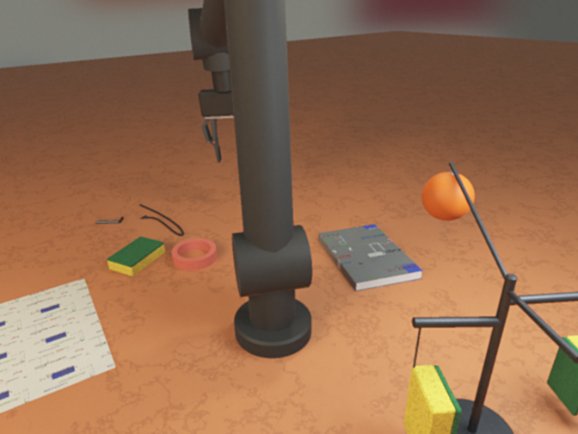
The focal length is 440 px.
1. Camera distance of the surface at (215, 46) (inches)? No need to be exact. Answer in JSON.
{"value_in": 35}
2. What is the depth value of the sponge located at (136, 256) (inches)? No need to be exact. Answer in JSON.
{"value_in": 37}
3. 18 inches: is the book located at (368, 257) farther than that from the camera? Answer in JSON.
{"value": true}
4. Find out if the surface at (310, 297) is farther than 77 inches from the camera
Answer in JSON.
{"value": false}
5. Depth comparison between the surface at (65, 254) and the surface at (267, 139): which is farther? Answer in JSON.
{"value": "surface at (65, 254)"}
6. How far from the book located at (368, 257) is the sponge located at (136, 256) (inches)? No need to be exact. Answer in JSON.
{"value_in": 20}
